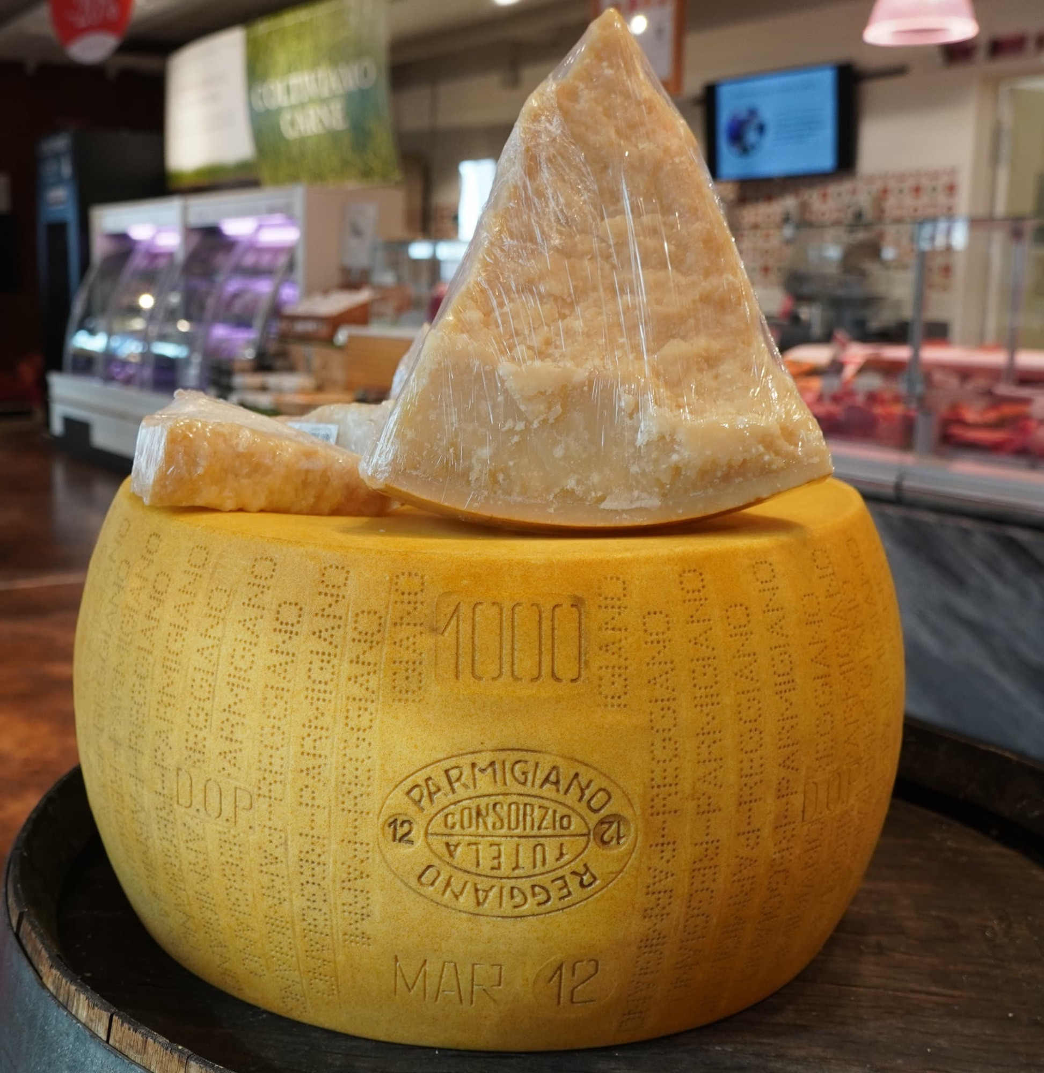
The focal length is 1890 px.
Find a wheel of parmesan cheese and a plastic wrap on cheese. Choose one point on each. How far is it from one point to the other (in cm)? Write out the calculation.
Wheel of parmesan cheese: at (488, 757), depth ≈ 86.8 cm
Plastic wrap on cheese: at (598, 331), depth ≈ 93.1 cm
Offset across the image ≈ 21.0 cm
Depth offset = 93.1 - 86.8 = 6.3 cm
Distance = sqrt(offset across the image^2 + depth offset^2) = sqrt(21.0^2 + 6.3^2) = 21.9 cm
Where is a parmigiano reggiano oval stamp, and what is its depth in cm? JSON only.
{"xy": [507, 832], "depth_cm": 87.3}
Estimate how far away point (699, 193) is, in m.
0.946
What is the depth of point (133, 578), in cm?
95.9
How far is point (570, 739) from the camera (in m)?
0.868
